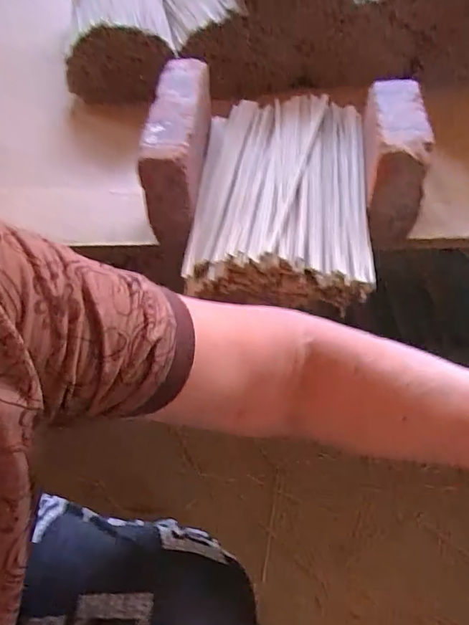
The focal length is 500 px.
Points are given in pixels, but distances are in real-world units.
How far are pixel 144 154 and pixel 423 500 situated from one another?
653mm

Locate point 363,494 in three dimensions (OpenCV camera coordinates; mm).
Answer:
(204, 287, 782)

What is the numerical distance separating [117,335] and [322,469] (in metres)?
0.62

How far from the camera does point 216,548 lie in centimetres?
37.7

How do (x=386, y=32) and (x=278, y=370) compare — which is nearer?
(x=278, y=370)

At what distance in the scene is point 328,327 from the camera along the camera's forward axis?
1.152 feet

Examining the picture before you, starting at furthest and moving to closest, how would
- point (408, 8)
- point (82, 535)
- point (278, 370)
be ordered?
point (408, 8) > point (82, 535) > point (278, 370)

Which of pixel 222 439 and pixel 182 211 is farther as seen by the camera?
pixel 222 439

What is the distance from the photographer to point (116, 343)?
0.819 ft

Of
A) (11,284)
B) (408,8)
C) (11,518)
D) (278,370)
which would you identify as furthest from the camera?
(408,8)

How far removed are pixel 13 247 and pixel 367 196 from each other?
0.39 m

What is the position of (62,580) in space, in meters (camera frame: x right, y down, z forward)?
(-0.120, 0.188, 0.348)

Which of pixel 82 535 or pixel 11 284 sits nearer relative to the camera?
pixel 11 284

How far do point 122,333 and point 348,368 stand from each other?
0.527ft

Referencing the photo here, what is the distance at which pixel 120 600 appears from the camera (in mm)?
323

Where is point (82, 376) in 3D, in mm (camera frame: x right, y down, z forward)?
(-75, 32, 245)

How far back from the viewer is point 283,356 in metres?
0.33

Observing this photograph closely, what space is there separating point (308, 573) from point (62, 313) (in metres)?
0.68

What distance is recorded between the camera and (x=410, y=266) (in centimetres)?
110.5

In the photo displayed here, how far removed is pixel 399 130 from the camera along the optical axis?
0.49 meters

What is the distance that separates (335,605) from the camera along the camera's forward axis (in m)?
0.73

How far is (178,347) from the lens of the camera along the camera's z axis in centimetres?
28.5

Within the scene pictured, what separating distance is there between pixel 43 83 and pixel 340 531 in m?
0.83
